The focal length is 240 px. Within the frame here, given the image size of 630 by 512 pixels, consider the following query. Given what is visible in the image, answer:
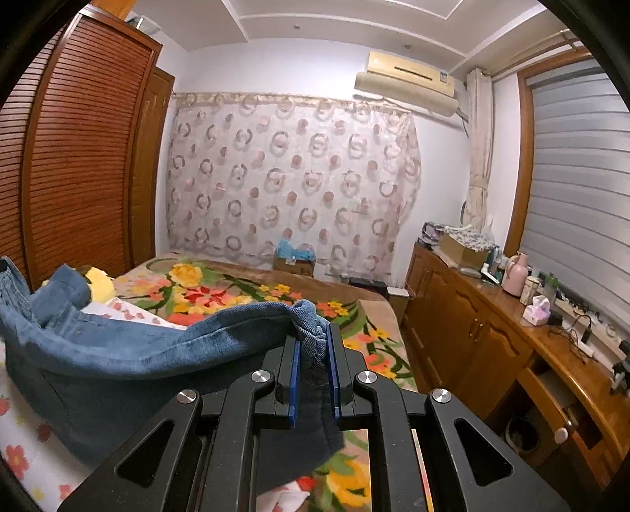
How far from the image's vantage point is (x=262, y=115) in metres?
1.77

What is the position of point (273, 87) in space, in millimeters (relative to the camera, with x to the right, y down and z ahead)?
(-328, -1573, 1687)

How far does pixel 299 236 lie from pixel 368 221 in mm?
611

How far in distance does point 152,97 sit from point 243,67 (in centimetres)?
118.6

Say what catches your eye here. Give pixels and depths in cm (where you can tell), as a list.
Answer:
- white flowered sheet (24, 433)
- pants (118, 355)
- cluttered wooden cabinet (492, 335): 95.7 cm

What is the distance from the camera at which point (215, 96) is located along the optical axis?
1.71 metres

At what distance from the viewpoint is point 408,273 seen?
2140 millimetres

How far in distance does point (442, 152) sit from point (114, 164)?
236.8 cm

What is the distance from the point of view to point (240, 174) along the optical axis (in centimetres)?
195.3

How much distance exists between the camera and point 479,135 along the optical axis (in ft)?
4.67

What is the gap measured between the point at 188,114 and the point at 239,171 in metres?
0.83

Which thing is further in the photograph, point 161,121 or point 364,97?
point 364,97

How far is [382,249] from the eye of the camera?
2102 millimetres

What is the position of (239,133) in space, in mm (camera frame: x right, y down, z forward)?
(-618, -1168, 1826)

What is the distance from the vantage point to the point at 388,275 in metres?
2.17

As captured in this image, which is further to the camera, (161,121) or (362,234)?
(362,234)

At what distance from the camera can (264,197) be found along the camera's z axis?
201.7cm
